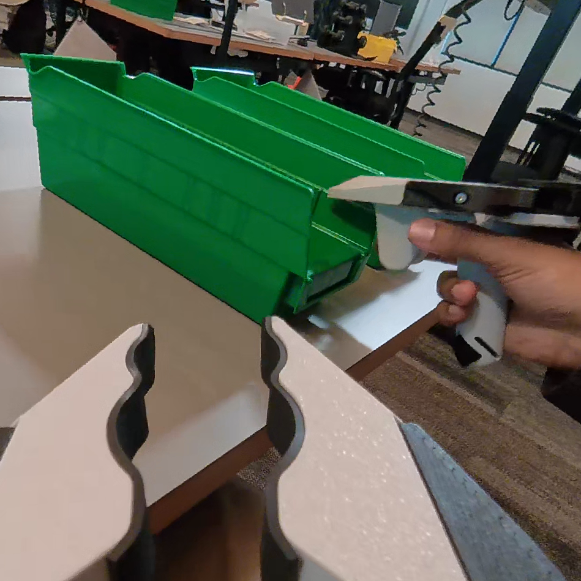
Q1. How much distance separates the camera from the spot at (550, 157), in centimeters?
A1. 223.4 cm.

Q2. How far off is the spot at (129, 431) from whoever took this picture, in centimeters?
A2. 9.2 cm.

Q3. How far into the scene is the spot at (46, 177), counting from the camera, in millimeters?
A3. 434 mm.

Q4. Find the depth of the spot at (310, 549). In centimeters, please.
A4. 6.7 cm.

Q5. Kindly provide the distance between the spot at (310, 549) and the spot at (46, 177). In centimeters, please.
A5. 45.0 cm.

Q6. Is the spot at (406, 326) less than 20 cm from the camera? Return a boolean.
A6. False

